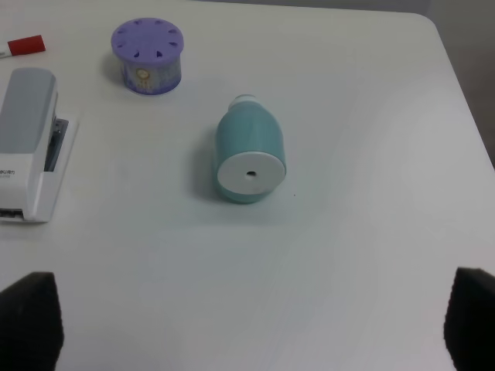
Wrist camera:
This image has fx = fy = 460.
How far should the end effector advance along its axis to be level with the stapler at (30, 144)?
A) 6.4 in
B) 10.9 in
B
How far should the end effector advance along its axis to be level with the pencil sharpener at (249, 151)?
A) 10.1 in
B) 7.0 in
A
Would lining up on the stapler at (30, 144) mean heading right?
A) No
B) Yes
A
